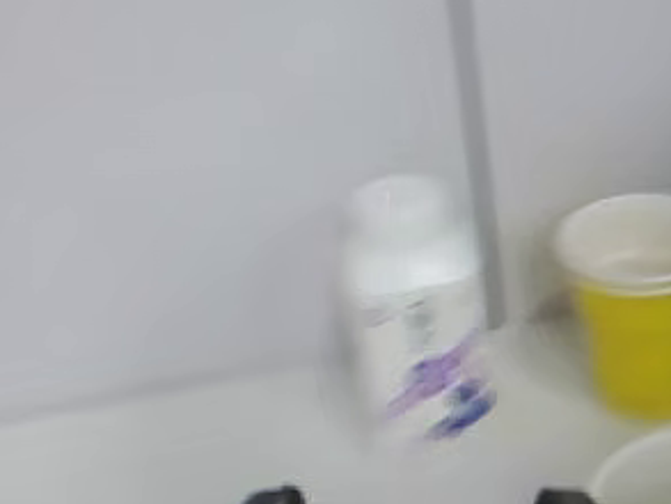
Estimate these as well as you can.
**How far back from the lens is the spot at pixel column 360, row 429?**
approximately 0.522 meters

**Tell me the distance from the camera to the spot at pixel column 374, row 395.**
approximately 0.478 meters

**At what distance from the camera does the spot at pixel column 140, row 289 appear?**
approximately 0.542 meters

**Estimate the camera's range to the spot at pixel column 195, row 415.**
approximately 0.551 meters

